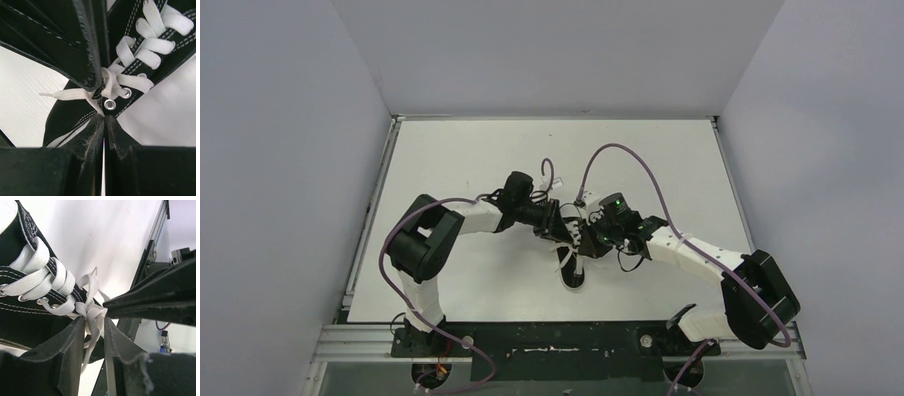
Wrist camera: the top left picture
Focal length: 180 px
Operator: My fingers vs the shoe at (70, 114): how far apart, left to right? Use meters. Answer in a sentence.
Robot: The off-center distance of the shoe at (70, 114) from the gripper centerline is 0.036 meters to the left.
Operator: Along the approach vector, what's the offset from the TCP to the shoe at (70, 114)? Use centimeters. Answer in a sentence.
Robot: To be level with the shoe at (70, 114), the gripper must still advance 2.3 centimeters.
